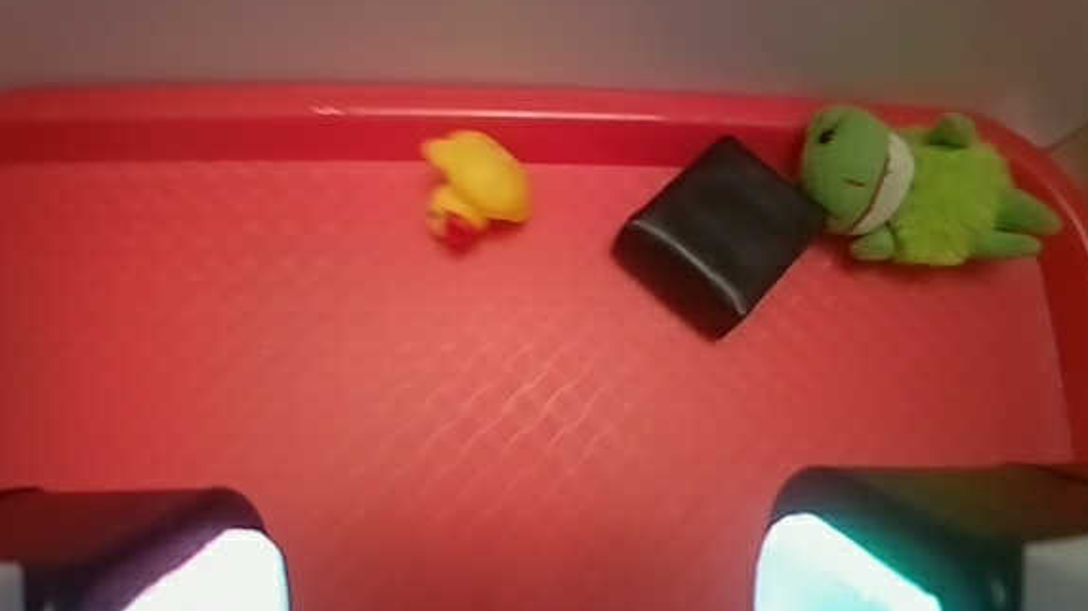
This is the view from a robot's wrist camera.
open gripper how much for the black block at pixel (730, 224)?
around 5 centimeters

How much is the width of the green plush frog?
around 4 centimeters

Could you tell me how long the green plush frog is in the real world?
around 7 centimeters

